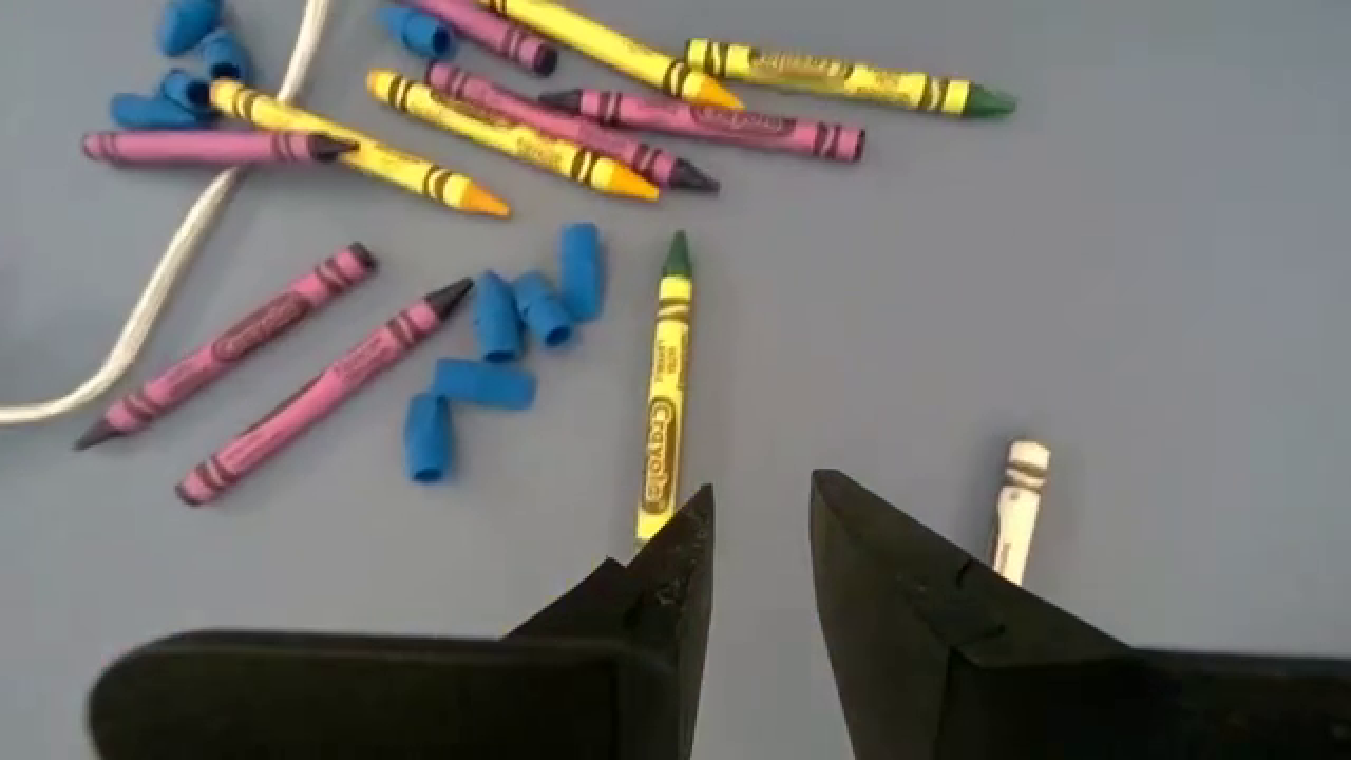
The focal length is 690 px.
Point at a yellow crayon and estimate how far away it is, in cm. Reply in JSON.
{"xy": [406, 169], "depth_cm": 18.6}
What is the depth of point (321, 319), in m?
0.187
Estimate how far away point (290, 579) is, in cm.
17.2
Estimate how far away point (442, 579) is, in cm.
17.0
